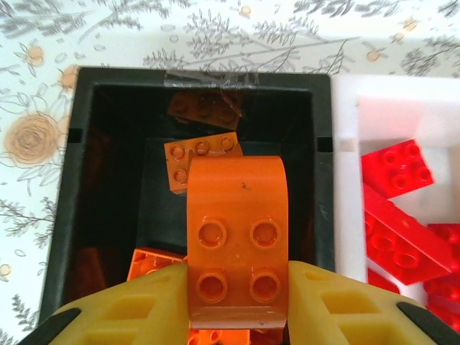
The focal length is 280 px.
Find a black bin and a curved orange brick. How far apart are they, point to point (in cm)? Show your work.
Black bin: at (108, 79), depth ≈ 13.0 cm
Curved orange brick: at (238, 208), depth ≈ 8.4 cm
Difference in the image plane ≈ 8.1 cm
Depth difference = 13.0 − 8.4 = 4.6 cm
Straight-line distance = √(difference in the image plane² + depth difference²) = √(8.1² + 4.6²) = 9.3 cm
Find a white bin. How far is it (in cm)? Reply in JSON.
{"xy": [347, 144], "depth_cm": 12.4}
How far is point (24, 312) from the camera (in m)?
0.185
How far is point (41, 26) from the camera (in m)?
0.226
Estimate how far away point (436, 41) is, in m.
0.220
